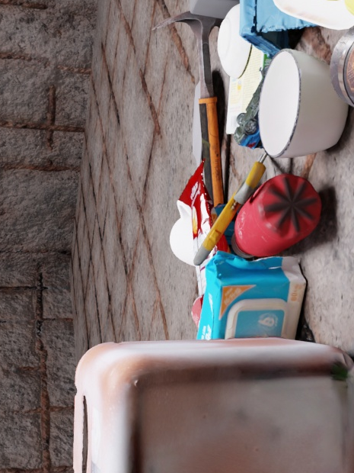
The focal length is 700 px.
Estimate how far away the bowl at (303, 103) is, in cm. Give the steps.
Edges: (289, 49), (289, 158)
Physical size ≈ 11.7 cm
Size in the image = 158 - 49 = 109 px
Depth = focal length × physical size / size in the image = 700 × 11.7 / 109 = 75.1 cm
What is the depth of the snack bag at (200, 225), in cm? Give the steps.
Edges: (205, 160), (198, 297)
Physical size ≈ 18.8 cm
Size in the image = √((205 - 198)² + (297 - 160)²) = 137 px
Depth = focal length × physical size / size in the image = 700 × 18.8 / 137 = 96.1 cm
